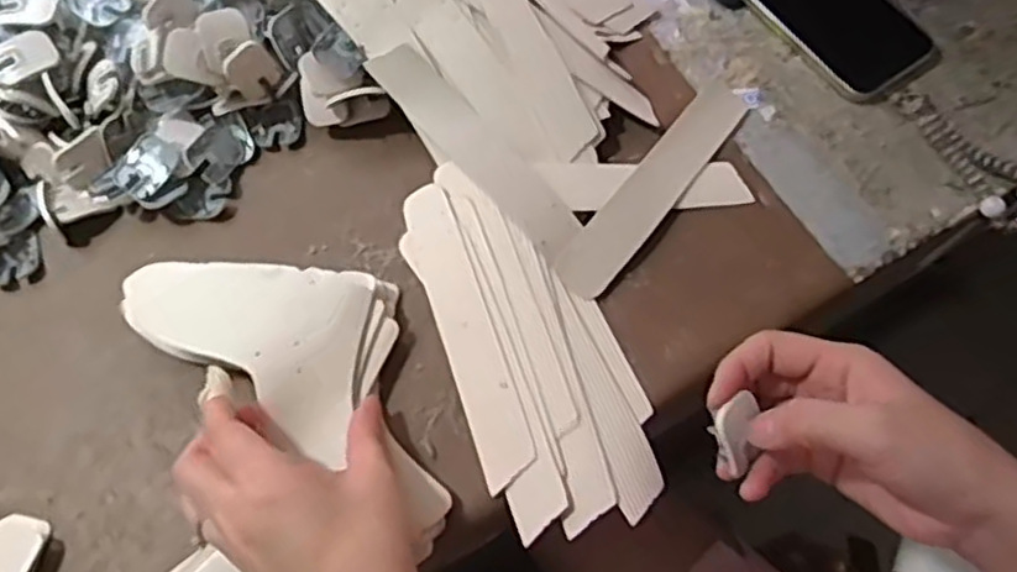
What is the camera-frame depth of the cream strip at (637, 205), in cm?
53.2
